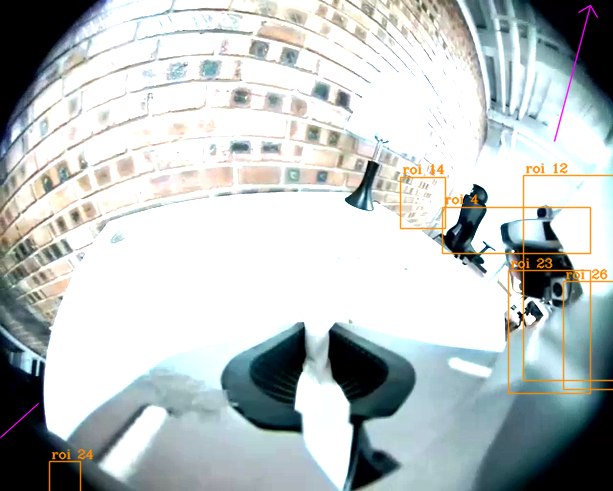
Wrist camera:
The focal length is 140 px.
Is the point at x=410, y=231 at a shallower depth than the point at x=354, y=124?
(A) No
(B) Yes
(A) No
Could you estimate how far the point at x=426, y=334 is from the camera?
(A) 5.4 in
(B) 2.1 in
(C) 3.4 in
(A) 5.4 in
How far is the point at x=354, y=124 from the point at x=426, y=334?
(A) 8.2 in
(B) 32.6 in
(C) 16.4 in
(C) 16.4 in
